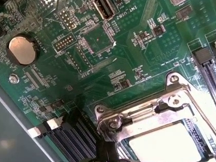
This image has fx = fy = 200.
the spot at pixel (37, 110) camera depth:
16.4 centimetres
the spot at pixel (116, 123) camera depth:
15.0 centimetres
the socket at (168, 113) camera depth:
13.9 centimetres
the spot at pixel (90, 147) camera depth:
17.0 centimetres
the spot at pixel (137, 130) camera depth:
15.0 centimetres
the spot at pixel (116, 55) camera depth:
13.4 centimetres
